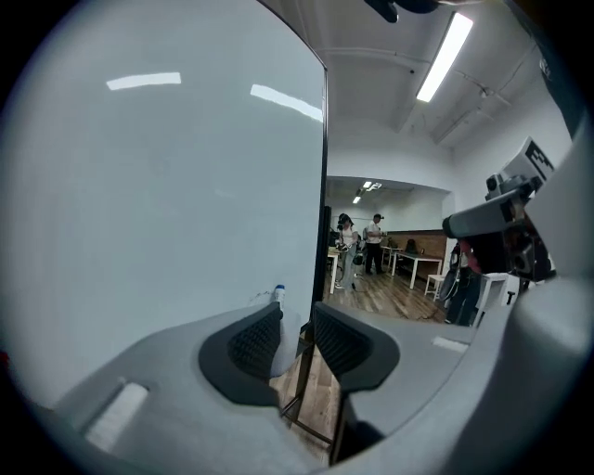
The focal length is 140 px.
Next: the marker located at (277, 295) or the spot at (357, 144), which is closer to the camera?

The marker located at (277, 295)

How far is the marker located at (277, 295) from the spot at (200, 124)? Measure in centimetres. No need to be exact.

Approx. 28 cm

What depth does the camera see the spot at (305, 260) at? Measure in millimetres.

Approx. 317 mm

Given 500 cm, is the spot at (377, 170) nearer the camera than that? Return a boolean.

True

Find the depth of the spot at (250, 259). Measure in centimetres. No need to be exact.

Approx. 20 cm

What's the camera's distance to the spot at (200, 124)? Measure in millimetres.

Approx. 120 mm

